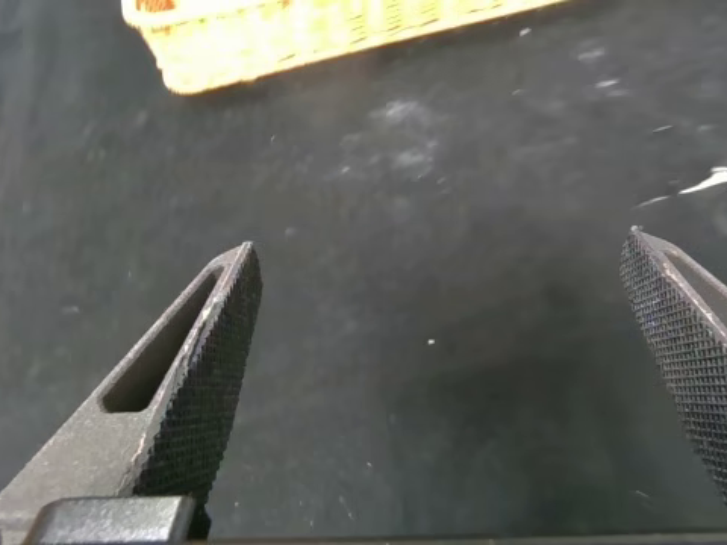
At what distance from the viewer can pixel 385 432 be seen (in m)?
0.262

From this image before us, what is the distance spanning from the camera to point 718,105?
34.2 cm

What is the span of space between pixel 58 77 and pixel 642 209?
0.503 m

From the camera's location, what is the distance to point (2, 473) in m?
0.291

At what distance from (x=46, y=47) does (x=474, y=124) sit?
41.5 centimetres

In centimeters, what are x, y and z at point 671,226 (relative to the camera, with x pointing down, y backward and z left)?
(-3.0, -29.8, -19.8)

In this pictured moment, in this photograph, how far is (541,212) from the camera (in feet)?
1.043

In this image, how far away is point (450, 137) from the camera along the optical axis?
367 mm

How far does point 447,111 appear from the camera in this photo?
379 millimetres

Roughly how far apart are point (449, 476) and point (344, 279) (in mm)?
133

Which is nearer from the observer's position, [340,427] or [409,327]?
[340,427]

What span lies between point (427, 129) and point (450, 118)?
0.020 m

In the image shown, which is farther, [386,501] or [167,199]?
[167,199]

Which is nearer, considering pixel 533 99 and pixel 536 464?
pixel 536 464

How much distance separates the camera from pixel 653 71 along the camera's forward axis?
0.366m

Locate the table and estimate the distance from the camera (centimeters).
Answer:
(426, 394), 26.9 centimeters

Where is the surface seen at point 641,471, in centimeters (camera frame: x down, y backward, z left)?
(10.1, -23.5, -14.0)

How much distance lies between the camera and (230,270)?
11.1cm

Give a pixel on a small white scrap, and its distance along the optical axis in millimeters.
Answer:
(714, 182), 311 millimeters
